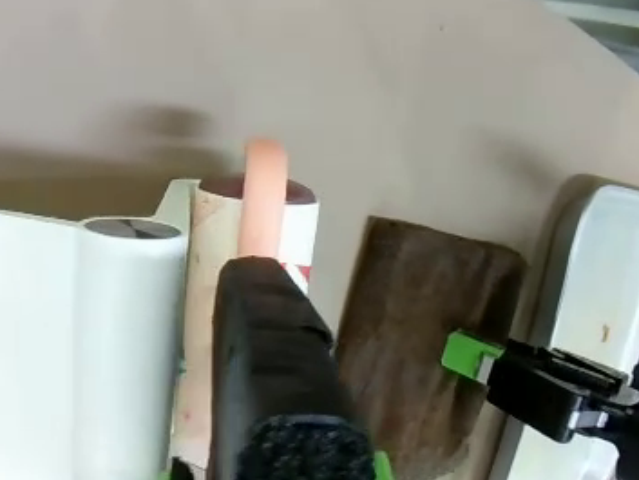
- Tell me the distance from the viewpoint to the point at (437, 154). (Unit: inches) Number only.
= 13.8
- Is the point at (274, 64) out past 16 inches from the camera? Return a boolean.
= False
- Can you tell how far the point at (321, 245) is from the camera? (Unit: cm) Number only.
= 30.6
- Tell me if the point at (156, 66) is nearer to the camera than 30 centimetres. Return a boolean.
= True
